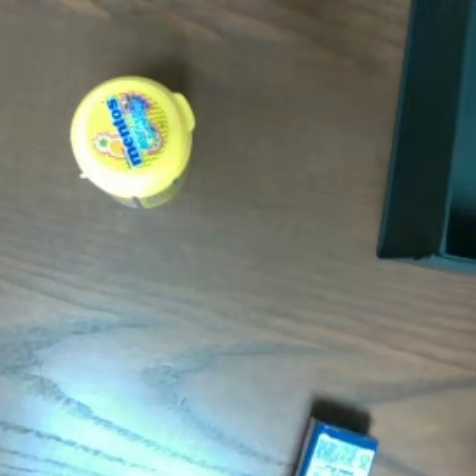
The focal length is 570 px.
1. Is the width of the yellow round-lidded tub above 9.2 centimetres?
No
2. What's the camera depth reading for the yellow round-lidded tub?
Approx. 26.0 centimetres
